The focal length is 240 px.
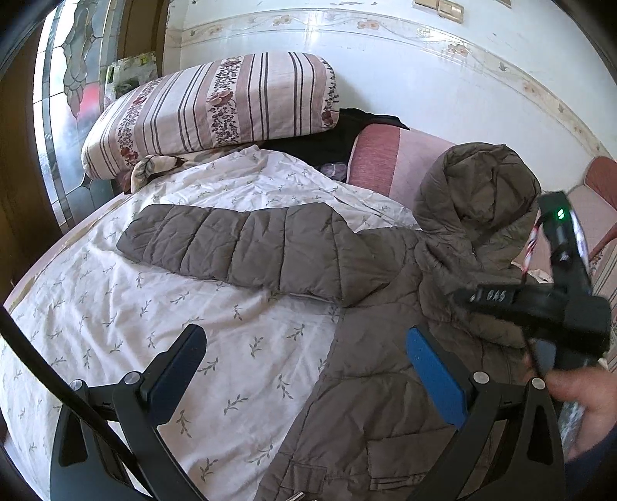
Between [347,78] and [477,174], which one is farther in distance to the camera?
[347,78]

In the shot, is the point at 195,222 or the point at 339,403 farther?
the point at 195,222

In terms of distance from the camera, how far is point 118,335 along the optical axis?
204 mm

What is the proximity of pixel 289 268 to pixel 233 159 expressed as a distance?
362 millimetres

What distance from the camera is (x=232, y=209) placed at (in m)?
0.44

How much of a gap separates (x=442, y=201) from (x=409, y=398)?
35.0cm

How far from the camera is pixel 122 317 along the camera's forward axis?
223 millimetres

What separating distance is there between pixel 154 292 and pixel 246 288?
0.13 metres

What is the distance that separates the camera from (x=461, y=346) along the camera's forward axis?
0.745 ft

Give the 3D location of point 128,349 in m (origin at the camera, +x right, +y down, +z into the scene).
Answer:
(-0.199, 0.103, 0.194)

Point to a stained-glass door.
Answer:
[62, 116]

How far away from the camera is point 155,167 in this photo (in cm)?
45.6

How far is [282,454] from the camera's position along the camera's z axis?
0.479 ft

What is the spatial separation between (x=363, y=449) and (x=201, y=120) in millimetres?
644

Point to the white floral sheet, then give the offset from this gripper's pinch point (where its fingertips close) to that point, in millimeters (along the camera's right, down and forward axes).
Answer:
(116, 328), offset (-232, 51, 79)

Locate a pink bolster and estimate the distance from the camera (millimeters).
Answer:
[386, 162], 500 millimeters

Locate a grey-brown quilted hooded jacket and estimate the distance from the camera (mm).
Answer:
(370, 385), 192 mm

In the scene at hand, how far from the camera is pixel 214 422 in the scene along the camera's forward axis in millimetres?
167

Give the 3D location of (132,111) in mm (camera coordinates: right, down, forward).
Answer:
(-489, -412, 433)

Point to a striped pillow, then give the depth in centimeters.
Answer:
[216,112], 44.5 centimeters

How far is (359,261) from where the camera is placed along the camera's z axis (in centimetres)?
30.2
